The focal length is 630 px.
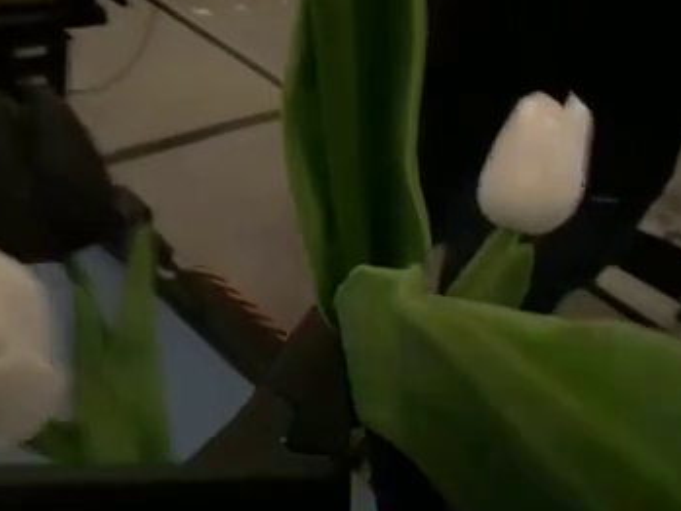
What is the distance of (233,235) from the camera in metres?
1.988

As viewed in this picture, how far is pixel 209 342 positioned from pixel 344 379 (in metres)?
0.443

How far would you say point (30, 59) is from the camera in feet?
2.719

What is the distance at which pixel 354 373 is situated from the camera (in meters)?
0.081

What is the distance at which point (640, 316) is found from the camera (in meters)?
2.422

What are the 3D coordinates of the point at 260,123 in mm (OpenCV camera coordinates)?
(-332, -544, 2576)

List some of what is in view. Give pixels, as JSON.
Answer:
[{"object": "broad leaf", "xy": [615, 441]}]

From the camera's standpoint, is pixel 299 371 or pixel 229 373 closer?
pixel 299 371

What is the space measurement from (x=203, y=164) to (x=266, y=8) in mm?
1689

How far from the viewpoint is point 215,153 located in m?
2.320

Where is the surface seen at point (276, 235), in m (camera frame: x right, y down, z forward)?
(-0.212, -0.068, 2.052)

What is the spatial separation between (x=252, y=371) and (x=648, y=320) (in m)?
2.262

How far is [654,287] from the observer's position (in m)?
2.454

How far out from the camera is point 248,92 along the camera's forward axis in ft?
9.079

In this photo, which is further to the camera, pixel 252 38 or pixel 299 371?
pixel 252 38

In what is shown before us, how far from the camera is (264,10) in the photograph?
3.499 metres

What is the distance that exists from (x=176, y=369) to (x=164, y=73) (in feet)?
8.122

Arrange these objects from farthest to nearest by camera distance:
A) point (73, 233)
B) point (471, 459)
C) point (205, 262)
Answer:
point (205, 262), point (73, 233), point (471, 459)
